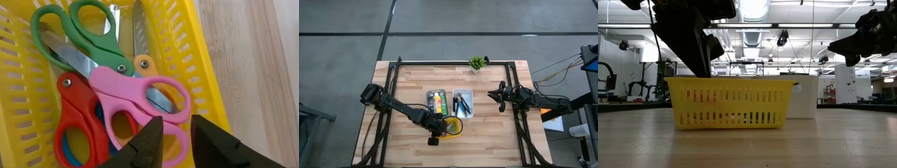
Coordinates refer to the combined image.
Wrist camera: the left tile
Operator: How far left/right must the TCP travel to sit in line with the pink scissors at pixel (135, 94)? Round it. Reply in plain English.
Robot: The lateral shift required before the jaws line up with the pink scissors at pixel (135, 94) is 1 in to the left.
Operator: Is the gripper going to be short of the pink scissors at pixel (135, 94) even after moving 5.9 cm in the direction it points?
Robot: no
